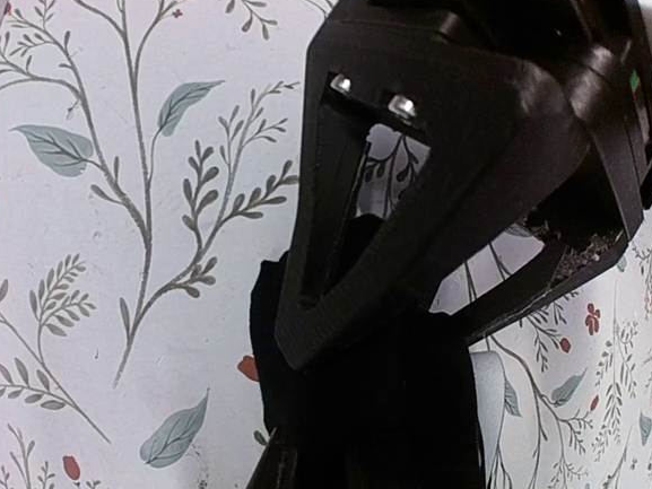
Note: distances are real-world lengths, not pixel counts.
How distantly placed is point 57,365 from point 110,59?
104 mm

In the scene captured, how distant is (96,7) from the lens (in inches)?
4.35

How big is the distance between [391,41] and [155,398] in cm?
11.1

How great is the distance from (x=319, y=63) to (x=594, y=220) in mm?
79

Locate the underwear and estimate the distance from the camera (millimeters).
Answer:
(279, 361), 99 millimeters

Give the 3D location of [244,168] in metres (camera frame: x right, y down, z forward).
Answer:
(-0.026, -0.025, 0.121)

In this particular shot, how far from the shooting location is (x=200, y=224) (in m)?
0.11

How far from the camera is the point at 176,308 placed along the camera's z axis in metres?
0.11

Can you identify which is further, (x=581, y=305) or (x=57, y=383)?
(x=581, y=305)

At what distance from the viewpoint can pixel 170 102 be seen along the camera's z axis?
0.381 ft

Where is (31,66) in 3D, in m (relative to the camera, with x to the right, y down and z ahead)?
(-0.106, -0.065, 0.100)

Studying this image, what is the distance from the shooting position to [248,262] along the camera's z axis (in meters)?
0.12

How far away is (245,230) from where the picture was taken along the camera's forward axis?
0.390ft

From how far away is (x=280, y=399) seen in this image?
3.53 inches

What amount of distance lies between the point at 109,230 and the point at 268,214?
0.167 ft

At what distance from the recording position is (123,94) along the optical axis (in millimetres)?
111

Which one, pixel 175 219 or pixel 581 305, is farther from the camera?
pixel 581 305

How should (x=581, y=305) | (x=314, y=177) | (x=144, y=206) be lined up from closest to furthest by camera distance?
(x=314, y=177)
(x=144, y=206)
(x=581, y=305)
